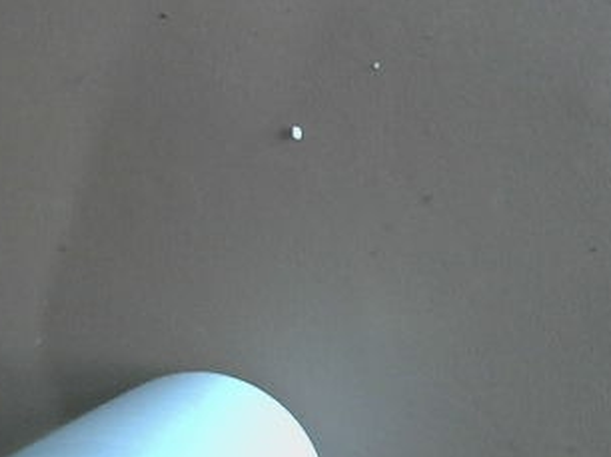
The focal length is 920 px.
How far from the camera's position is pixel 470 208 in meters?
0.205

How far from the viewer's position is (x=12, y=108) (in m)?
0.215

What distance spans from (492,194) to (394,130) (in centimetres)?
2.5

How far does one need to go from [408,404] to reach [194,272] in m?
0.057

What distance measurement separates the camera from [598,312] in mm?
204

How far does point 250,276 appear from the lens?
214 millimetres

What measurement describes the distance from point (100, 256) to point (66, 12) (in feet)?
0.190

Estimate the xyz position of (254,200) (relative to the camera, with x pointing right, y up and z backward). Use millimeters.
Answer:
(-12, 6, -211)

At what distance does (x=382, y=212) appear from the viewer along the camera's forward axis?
20.7 centimetres

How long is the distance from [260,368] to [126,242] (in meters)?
0.043

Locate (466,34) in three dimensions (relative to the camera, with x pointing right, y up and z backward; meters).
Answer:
(0.035, 0.042, -0.199)

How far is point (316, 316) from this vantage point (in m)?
0.213

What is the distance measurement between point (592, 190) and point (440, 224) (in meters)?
0.033

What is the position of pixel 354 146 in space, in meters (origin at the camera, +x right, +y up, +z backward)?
(0.011, 0.018, -0.206)

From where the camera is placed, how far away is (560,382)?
0.682 ft

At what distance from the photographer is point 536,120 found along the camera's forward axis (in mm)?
200

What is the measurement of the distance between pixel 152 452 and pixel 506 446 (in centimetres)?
8.8

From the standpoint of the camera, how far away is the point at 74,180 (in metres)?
0.216
